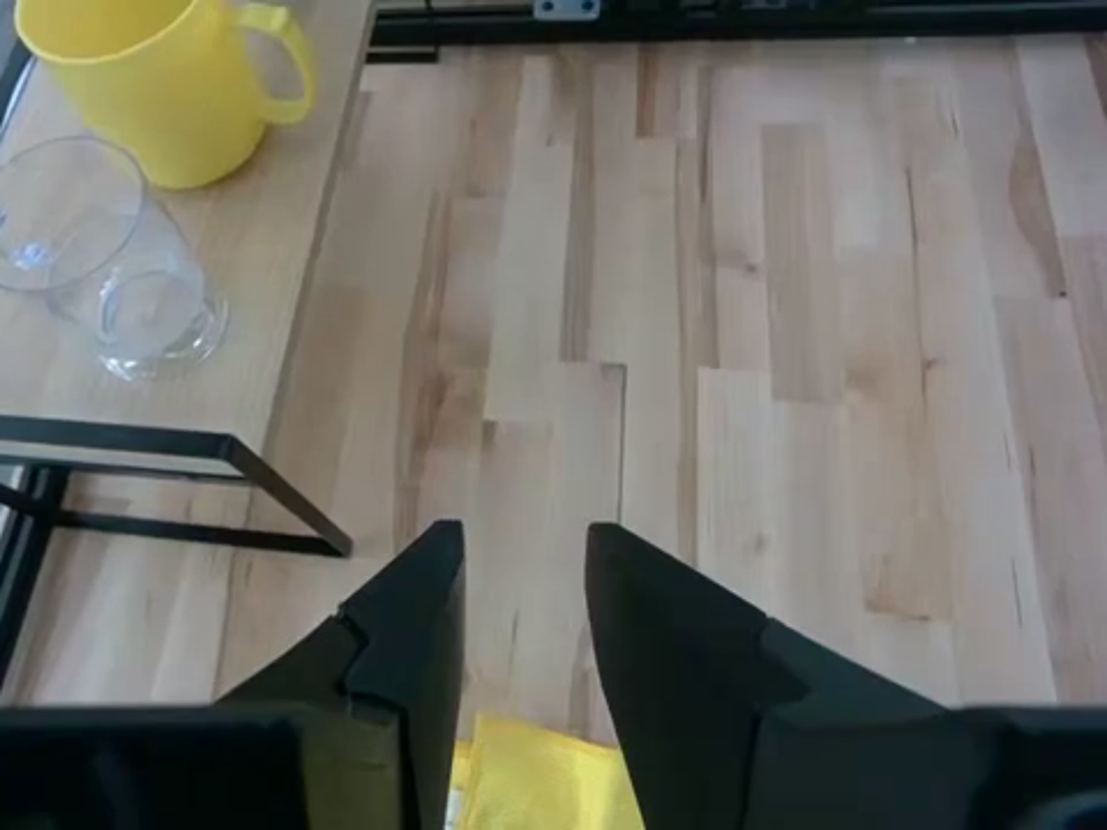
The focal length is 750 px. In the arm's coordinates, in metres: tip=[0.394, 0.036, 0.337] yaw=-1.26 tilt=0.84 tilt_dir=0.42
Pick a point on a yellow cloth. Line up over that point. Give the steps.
Yellow cloth: at (536, 780)
Spot straight below the gripper: (555, 740)
Offset right in the image ~ -0.011 m
Offset up in the image ~ -0.020 m
Image right, in the arm's axes = (cos(yaw), sin(yaw)) = (cos(-1.26), sin(-1.26)) = (0.306, -0.952)
Image up, in the arm's axes = (-sin(yaw), cos(yaw)) = (0.952, 0.306)
Move = offset right * image right + offset up * image up = -0.011 * (0.306, -0.952) + (-0.020) * (0.952, 0.306) = (-0.022, 0.004) m
Target = tip + move = (0.394, 0.036) + (-0.022, 0.004) = (0.372, 0.040) m
Distance to move = sqrt((-0.022)**2 + 0.004**2) = 0.022 m
Lined up before the move (within 0.02 m)? 0.022 >= 0.02, so no
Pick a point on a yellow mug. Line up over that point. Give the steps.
Yellow mug: at (146, 58)
Spot straight below the gripper: (555, 740)
Offset right in the image ~ -0.146 m
Offset up in the image ~ 0.234 m
Image right, in the arm's axes = (cos(yaw), sin(yaw)) = (cos(-1.26), sin(-1.26)) = (0.306, -0.952)
Image up, in the arm's axes = (-sin(yaw), cos(yaw)) = (0.952, 0.306)
Move = offset right * image right + offset up * image up = -0.146 * (0.306, -0.952) + 0.234 * (0.952, 0.306) = (0.178, 0.211) m
Target = tip + move = (0.394, 0.036) + (0.178, 0.211) = (0.572, 0.247) m
Distance to move = sqrt(0.178**2 + 0.211**2) = 0.276 m
Lined up before the move (within 0.02 m)? 0.276 >= 0.02, so no
